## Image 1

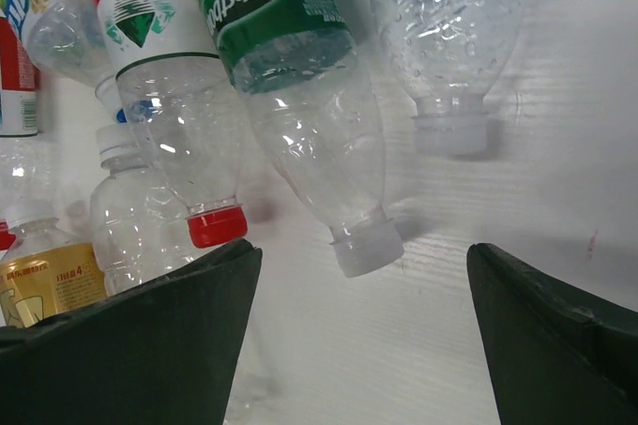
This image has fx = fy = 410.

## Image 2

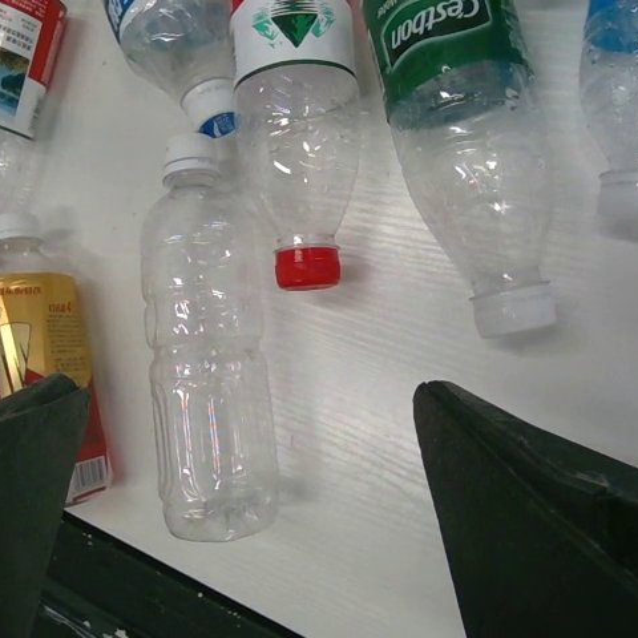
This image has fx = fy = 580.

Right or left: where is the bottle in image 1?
right
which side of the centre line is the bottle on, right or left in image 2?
left
